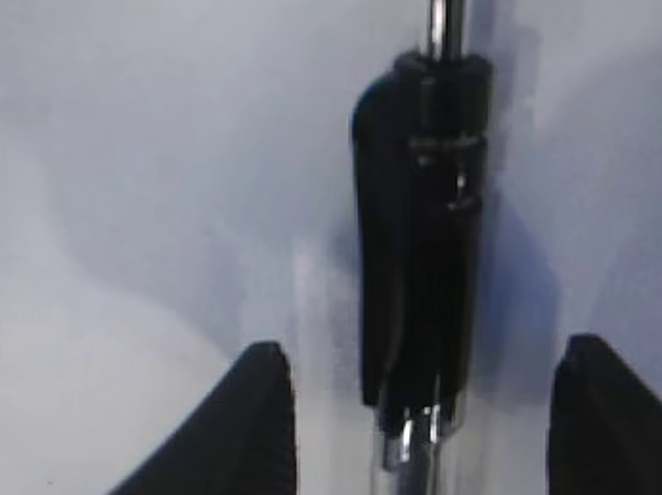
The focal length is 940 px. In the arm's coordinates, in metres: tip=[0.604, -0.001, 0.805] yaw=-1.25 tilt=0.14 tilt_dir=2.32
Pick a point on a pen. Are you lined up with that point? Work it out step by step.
Pen: at (423, 322)
Where the gripper would land: (415, 366)
Offset right in the image ≈ 0.001 m
Offset up in the image ≈ 0.009 m
Image right, in the arm's axes = (cos(yaw), sin(yaw)) = (cos(-1.25), sin(-1.25)) = (0.315, -0.949)
Image up, in the arm's axes = (-sin(yaw), cos(yaw)) = (0.949, 0.315)
Move = offset right × image right + offset up × image up = 0.001 × (0.315, -0.949) + 0.009 × (0.949, 0.315) = (0.009, 0.002) m
New position = tip + move = (0.604, -0.001) + (0.009, 0.002) = (0.613, 0.001) m
Length of the move = √(0.009² + 0.002²) = 0.009 m
Lined up (within 0.02 m)? 0.009 < 0.02, so yes
